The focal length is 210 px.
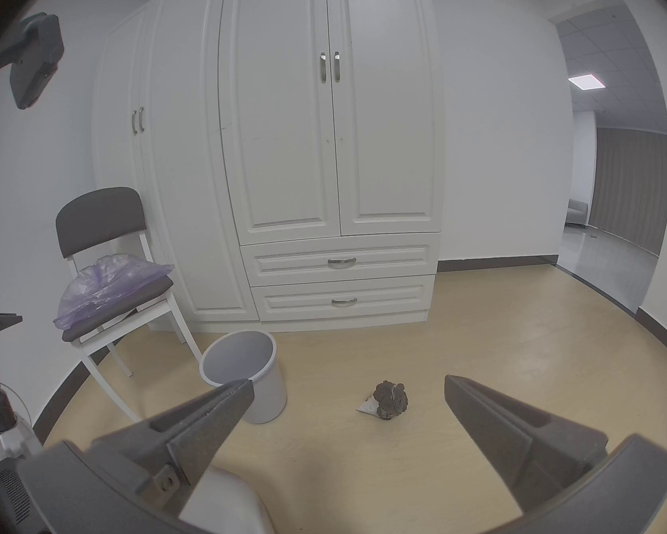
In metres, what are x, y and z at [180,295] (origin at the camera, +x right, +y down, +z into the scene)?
(-0.754, 0.132, 0.875)

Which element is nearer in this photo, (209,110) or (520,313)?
(209,110)

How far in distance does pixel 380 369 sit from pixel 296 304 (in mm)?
442

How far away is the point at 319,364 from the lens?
0.76 meters

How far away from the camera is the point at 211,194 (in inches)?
27.51

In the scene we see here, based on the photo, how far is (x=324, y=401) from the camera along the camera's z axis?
0.60m

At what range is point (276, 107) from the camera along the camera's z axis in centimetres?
59.0

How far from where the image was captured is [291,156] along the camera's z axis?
0.66m

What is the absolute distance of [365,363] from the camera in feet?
2.45

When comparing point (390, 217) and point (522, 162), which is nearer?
point (390, 217)

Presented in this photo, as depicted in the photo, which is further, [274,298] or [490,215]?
[490,215]

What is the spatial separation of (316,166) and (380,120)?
271 millimetres

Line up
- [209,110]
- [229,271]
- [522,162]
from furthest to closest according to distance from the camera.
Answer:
[522,162], [229,271], [209,110]

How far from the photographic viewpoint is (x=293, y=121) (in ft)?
2.00

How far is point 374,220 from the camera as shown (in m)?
0.74

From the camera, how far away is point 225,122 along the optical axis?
1.968 ft

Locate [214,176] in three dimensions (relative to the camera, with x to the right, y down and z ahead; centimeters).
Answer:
(-43.9, -33.6, 67.5)

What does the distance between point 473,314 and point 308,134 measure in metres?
1.12

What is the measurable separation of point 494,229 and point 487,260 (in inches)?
9.81

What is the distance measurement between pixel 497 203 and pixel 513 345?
1.05 metres

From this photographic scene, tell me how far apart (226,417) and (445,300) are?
4.091 ft

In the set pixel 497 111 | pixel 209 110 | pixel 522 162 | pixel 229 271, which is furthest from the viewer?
pixel 522 162

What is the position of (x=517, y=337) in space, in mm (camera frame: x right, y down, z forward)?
(863, 321, 727)
